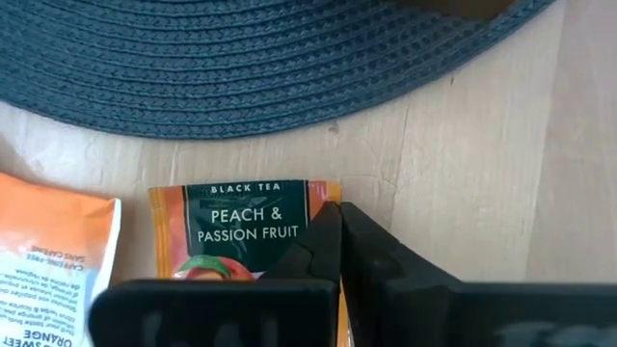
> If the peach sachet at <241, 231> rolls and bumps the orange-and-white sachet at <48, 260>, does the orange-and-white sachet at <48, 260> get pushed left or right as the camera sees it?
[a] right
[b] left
[b] left
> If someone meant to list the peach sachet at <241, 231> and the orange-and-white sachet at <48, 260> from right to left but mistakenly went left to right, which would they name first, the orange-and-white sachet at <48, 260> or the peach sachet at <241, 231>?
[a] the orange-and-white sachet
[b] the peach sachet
[a] the orange-and-white sachet
